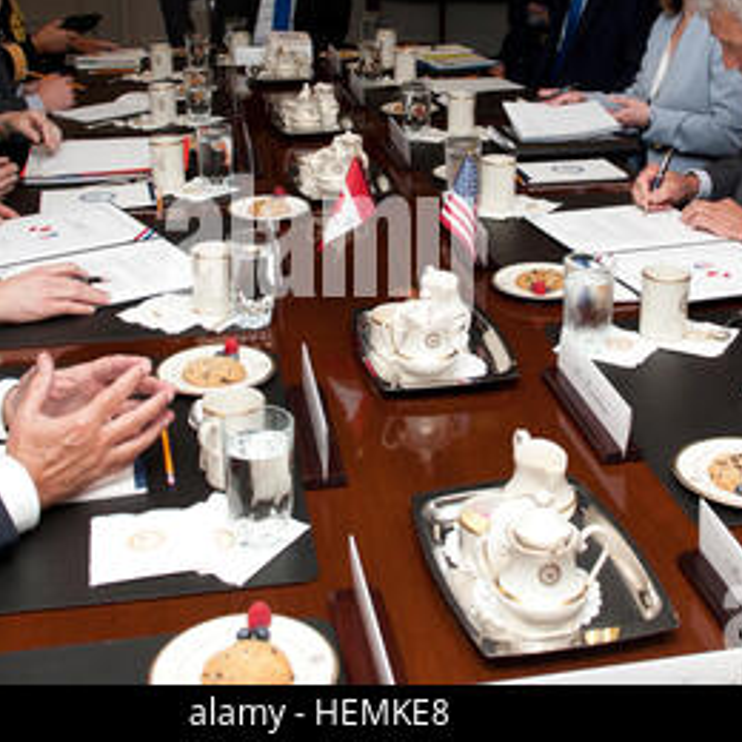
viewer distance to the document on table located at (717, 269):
96.0 inches.
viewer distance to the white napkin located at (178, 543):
69.1 inches.
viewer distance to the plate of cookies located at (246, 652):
61.7 inches.
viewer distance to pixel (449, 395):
81.0 inches.
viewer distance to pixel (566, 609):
63.4 inches.
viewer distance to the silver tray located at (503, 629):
64.0 inches.
